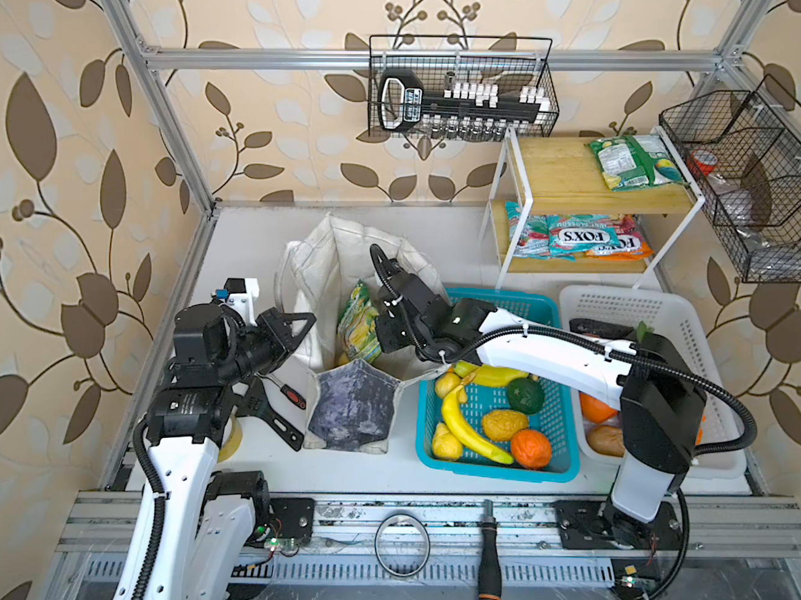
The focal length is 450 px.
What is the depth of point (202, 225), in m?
1.254
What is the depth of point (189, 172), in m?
1.165
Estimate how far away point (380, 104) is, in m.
0.851
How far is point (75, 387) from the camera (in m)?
0.776
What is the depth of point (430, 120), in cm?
87.5
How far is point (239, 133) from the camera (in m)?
1.094
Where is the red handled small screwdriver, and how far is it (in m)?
(287, 391), 0.890 m
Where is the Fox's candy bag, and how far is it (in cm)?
(575, 237), 88.2 cm
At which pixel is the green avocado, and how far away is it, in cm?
(525, 395), 83.1 cm
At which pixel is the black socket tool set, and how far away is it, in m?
(466, 111), 0.851 m
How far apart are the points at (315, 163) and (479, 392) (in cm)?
68.0
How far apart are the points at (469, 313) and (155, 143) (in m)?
0.858
